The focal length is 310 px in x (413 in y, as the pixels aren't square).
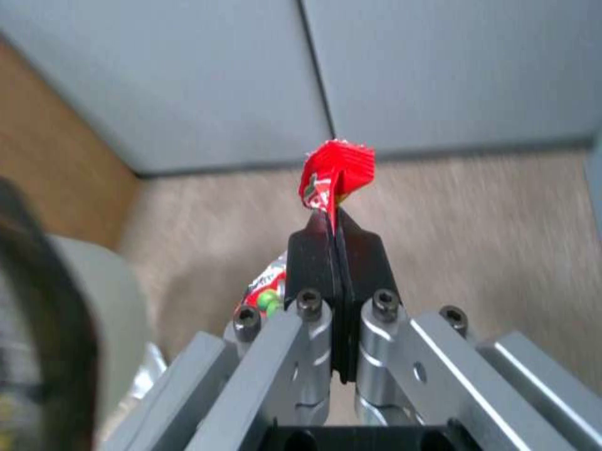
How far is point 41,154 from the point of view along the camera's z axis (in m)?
0.615

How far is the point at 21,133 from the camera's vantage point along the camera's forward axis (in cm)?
58.6

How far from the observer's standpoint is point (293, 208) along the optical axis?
0.604 metres

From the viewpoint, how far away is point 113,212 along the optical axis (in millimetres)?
731

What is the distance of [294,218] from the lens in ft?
1.955

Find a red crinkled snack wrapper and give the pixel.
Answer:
[335, 171]

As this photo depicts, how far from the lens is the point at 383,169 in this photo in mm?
577

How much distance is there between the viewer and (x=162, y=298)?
23.87 inches

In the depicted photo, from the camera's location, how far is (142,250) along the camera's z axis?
0.659 m
